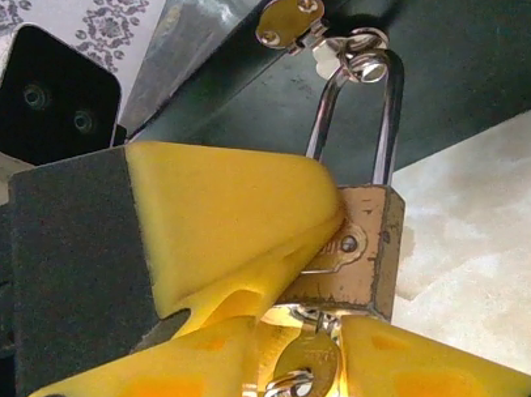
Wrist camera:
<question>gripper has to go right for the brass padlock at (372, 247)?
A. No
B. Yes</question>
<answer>B. Yes</answer>
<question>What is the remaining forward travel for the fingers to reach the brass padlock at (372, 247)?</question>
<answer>0.8 cm</answer>
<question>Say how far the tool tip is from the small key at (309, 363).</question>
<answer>0.5 cm</answer>
